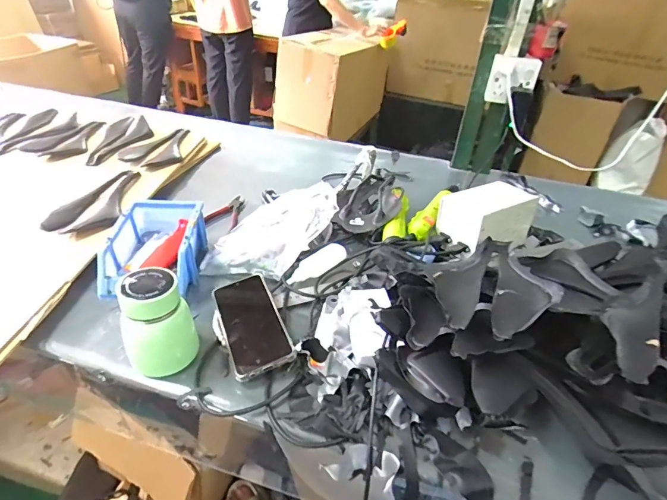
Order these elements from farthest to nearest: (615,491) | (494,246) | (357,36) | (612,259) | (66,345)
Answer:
(357,36) > (612,259) > (494,246) > (66,345) > (615,491)

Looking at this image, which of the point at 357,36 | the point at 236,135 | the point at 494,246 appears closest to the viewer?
the point at 494,246

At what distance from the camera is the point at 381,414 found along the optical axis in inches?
18.93

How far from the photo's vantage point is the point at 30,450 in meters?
1.099

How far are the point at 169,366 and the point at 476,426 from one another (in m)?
0.375

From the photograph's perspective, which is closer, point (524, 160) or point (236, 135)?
point (236, 135)

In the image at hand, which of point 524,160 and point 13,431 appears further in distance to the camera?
point 524,160

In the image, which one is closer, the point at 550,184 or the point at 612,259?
the point at 612,259

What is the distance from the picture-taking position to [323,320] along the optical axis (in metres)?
0.579

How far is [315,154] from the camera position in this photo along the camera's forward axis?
992 mm

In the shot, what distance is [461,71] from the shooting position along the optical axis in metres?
2.266

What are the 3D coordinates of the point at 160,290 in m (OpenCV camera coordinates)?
(-0.193, 0.045, 0.456)

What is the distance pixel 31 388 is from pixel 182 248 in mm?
980

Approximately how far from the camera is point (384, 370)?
0.482 metres

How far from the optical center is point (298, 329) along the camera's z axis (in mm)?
608

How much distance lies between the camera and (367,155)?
0.884 metres

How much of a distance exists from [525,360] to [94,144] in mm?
1002

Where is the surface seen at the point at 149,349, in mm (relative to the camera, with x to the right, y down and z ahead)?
(-222, 120, 495)

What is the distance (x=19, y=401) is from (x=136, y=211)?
89.6 cm

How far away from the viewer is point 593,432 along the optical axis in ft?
1.477

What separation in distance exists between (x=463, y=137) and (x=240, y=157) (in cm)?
54.3

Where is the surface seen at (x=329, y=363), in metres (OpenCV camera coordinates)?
(-0.006, 0.144, 0.523)

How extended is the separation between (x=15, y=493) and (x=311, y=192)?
51.33 inches
